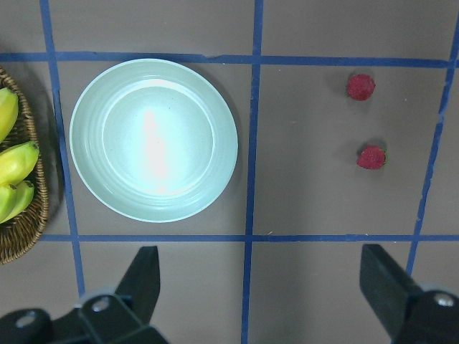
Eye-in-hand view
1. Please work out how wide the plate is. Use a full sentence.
Measured across, the plate comes to 20cm.
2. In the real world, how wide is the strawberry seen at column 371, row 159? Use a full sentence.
To grasp the strawberry seen at column 371, row 159, the gripper must open about 3cm.
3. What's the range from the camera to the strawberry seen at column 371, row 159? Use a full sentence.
The distance between the lens and the strawberry seen at column 371, row 159 is 41cm.
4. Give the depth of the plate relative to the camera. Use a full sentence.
Looking through the camera, the plate is about 41cm away.
